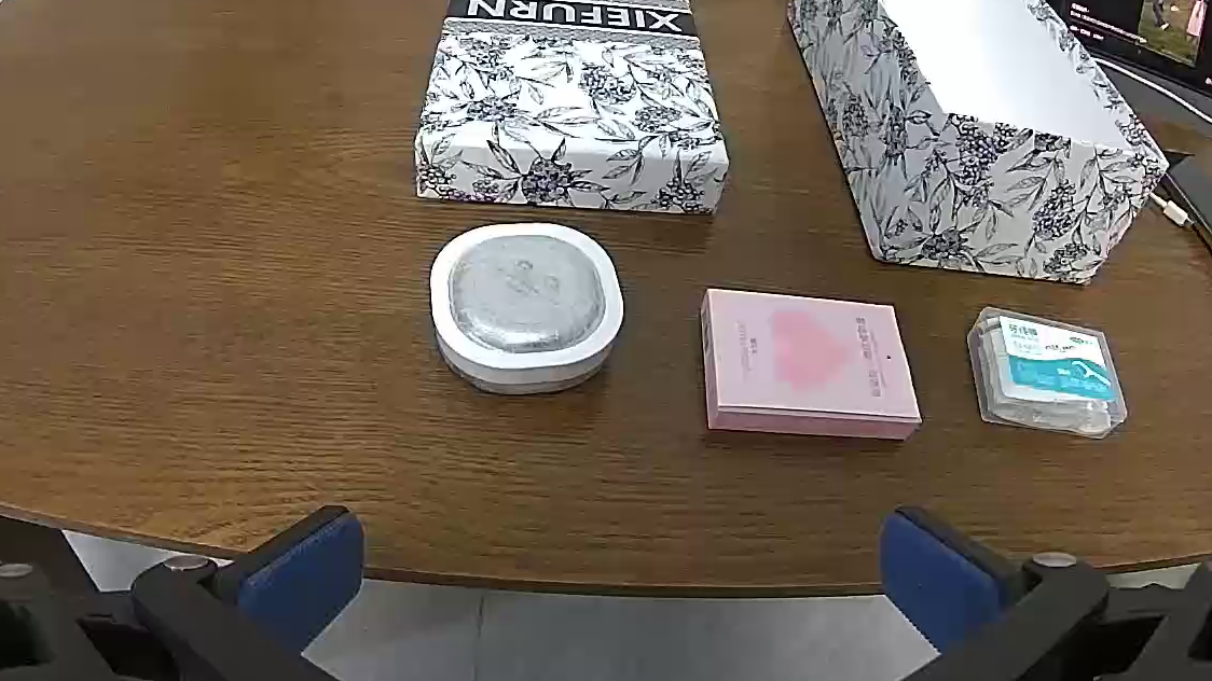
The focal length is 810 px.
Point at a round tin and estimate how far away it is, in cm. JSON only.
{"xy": [525, 307], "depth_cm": 32.2}
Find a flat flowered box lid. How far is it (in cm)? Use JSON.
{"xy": [569, 68], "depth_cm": 42.8}
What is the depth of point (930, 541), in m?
0.111
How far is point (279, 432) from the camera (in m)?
0.307
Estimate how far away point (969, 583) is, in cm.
9.8
